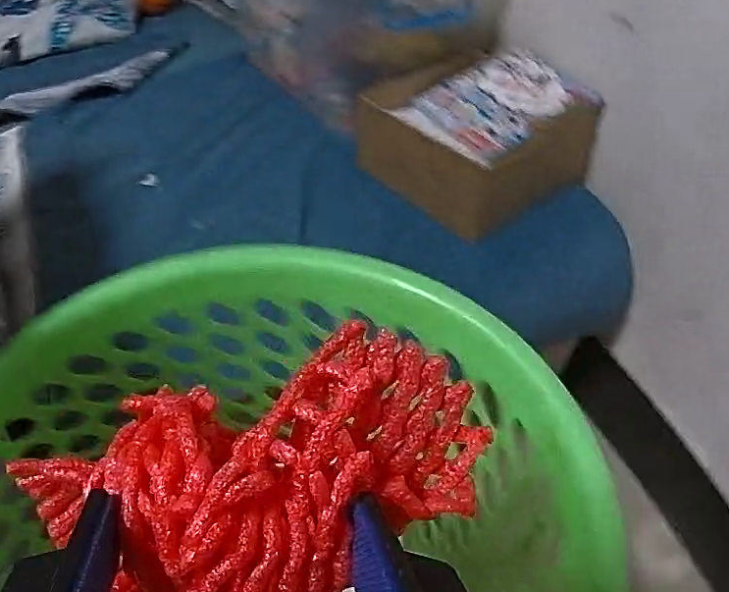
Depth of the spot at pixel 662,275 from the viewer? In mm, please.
roughly 747 millimeters
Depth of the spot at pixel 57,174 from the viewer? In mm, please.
roughly 795 millimeters
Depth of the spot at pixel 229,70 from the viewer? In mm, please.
roughly 1017 millimeters
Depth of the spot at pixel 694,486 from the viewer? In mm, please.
roughly 766 millimeters
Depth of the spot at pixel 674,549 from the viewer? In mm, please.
roughly 798 millimeters
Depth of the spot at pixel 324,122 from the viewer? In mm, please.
roughly 875 millimeters
